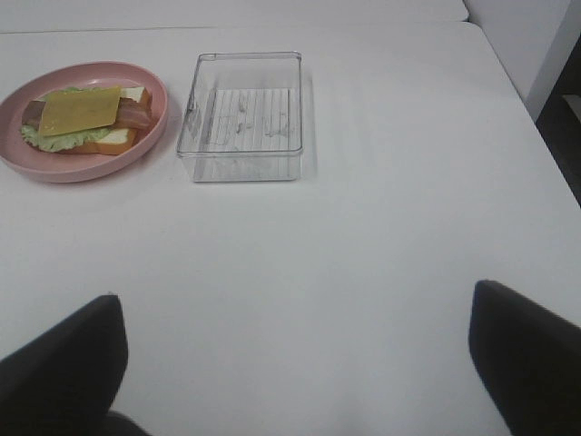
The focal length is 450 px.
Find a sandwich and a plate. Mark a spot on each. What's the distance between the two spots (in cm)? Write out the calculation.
Sandwich: at (73, 120), depth ≈ 52.1 cm
Plate: at (39, 165), depth ≈ 51.4 cm
Difference across the image ≈ 6.3 cm
Depth difference = 52.1 - 51.4 = 0.7 cm
Distance = sqrt(difference across the image^2 + depth difference^2) = sqrt(6.3^2 + 0.7^2) = 6.3 cm
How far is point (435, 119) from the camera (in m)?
0.558
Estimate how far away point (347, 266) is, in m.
0.425
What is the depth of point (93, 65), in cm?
61.2
